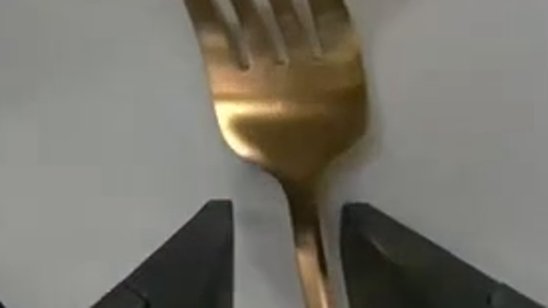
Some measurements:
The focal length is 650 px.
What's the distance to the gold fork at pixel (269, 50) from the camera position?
Estimated at 9.0 centimetres.
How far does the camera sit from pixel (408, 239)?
Close to 9.1 centimetres.
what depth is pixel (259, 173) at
The depth is 10.6 centimetres.
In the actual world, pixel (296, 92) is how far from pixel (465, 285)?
Looks like 3.4 centimetres.
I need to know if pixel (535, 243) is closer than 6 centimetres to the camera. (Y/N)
N
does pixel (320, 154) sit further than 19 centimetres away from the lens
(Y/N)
N
